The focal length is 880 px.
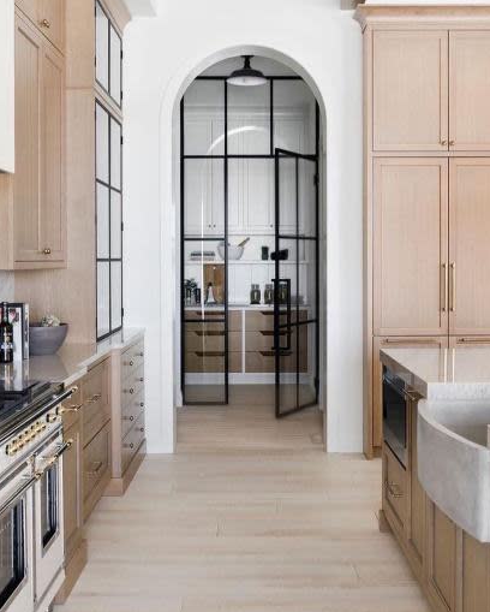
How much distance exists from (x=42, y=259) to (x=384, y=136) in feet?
8.20

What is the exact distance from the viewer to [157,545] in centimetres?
394

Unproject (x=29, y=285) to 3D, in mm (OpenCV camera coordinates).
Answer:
(-1163, -110, 4752)

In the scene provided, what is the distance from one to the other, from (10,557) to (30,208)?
6.48 ft

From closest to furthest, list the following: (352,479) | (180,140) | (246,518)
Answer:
(246,518), (352,479), (180,140)

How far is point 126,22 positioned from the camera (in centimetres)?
587

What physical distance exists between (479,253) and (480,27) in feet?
4.64

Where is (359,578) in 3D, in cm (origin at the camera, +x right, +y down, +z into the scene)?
(46, 109, 351)

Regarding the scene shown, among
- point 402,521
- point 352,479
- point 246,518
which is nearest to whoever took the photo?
point 402,521

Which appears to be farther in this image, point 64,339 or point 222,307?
point 222,307

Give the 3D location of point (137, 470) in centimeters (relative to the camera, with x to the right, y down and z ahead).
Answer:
(-66, 101, 537)

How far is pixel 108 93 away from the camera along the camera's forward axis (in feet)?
17.5

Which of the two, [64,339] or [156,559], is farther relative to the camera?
[64,339]

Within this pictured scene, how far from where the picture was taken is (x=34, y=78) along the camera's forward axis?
4055 mm

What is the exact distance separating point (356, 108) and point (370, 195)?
0.65 metres

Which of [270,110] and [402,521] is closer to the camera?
[402,521]

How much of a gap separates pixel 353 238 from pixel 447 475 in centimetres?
366

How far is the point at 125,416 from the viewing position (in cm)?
491

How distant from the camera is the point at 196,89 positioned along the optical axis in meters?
8.11

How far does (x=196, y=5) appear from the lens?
232 inches

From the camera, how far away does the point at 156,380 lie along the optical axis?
589 centimetres

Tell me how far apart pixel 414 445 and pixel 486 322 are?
2555mm

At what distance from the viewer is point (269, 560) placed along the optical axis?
12.3 ft
